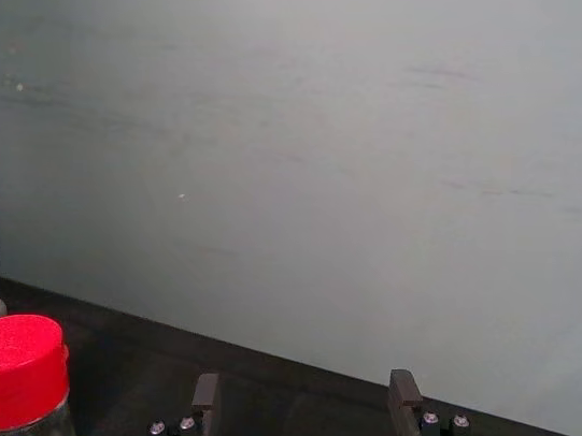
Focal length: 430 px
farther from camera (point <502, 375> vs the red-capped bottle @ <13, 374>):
point <502, 375>
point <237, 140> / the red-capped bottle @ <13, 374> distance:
57 centimeters
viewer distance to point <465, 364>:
68 centimeters
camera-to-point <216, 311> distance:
77 centimeters
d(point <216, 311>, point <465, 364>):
43 centimeters
